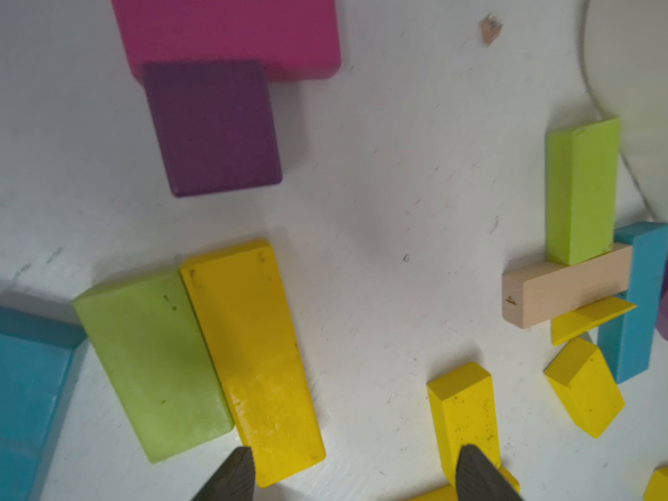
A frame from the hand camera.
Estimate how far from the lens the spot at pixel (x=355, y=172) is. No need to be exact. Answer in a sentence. Measured from the camera, the spot at pixel (x=355, y=172) is 14 centimeters away.
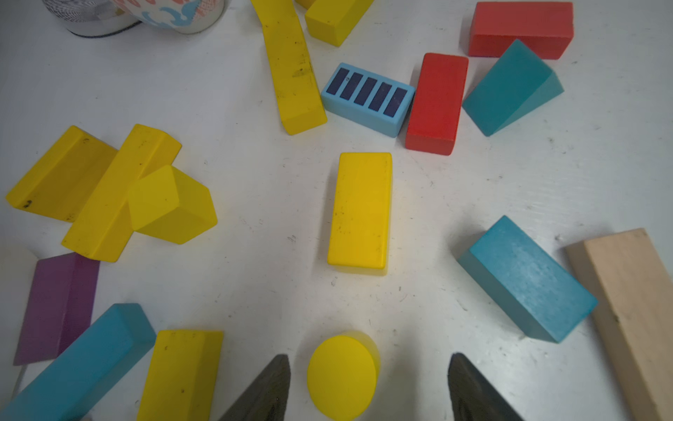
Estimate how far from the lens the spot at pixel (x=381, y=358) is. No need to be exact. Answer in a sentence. Measured from the camera, the spot at pixel (x=381, y=358) is 12 centimeters away.
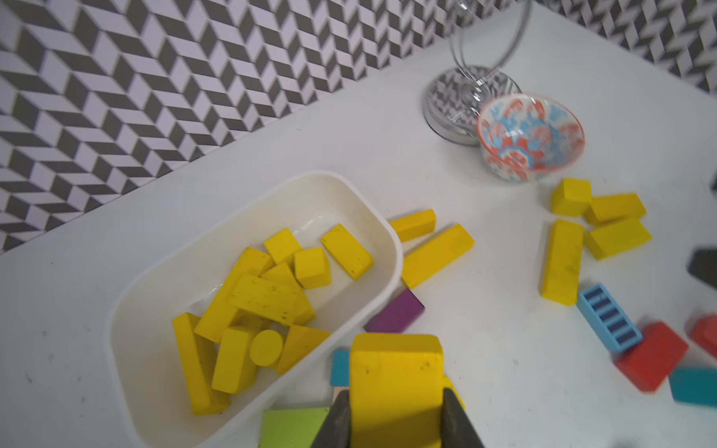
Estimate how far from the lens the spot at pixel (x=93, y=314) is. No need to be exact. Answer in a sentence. Measured from the camera, the spot at pixel (x=93, y=314) is 32 centimeters away.
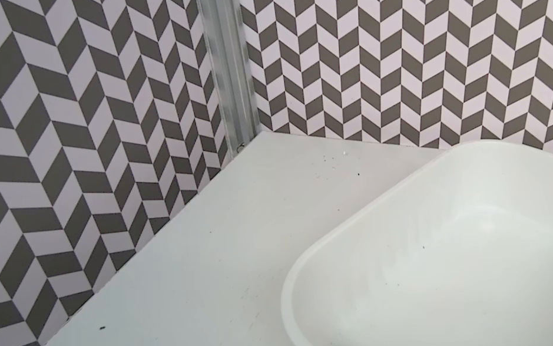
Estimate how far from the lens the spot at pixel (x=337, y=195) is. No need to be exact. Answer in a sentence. Measured from the camera, the spot at pixel (x=337, y=195) is 40 centimeters away.
